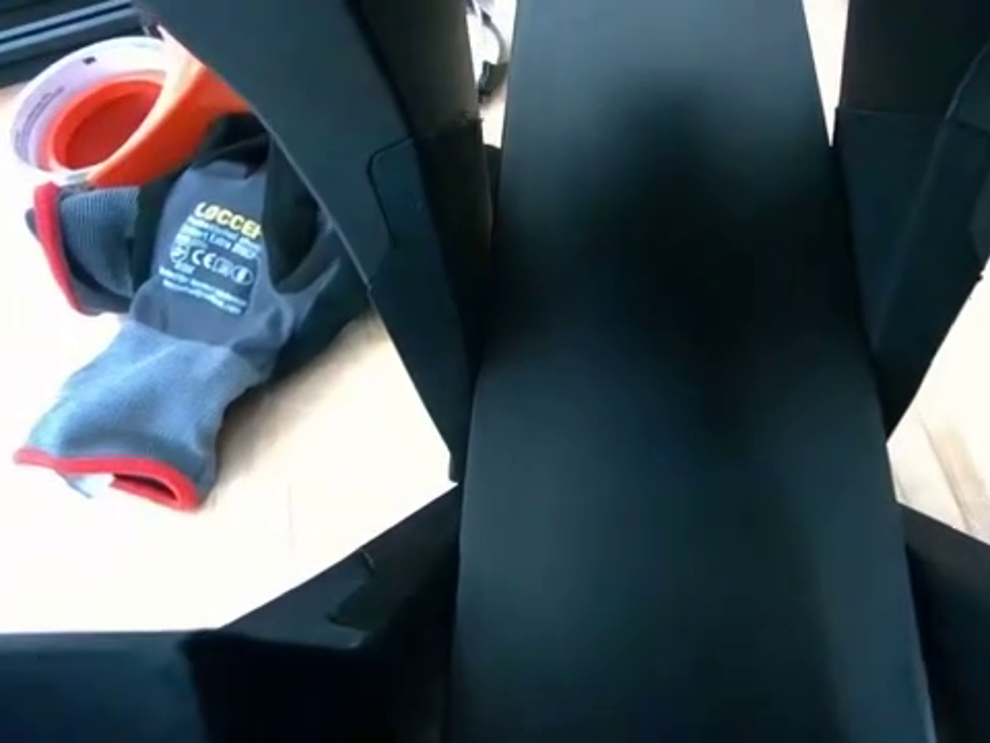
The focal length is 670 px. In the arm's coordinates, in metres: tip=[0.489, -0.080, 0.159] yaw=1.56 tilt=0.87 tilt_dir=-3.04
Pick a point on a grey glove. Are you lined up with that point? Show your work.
Grey glove: at (147, 310)
Where the gripper would land if it went straight down: (657, 494)
Offset right in the image ≈ -0.221 m
Offset up in the image ≈ 0.130 m
Image right, in the arm's axes = (cos(yaw), sin(yaw)) = (cos(1.56), sin(1.56)) = (0.011, 1.000)
Image up, in the arm's axes = (-sin(yaw), cos(yaw)) = (-1.000, 0.011)
Move = offset right · image right + offset up · image up = -0.221 · (0.011, 1.000) + 0.130 · (-1.000, 0.011) = (-0.132, -0.220) m
New position = tip + move = (0.489, -0.080) + (-0.132, -0.220) = (0.357, -0.300) m
Distance to move = √((-0.132)² + (-0.220)²) = 0.257 m
Lined up (within 0.02 m)? 0.257 ≥ 0.02, so no
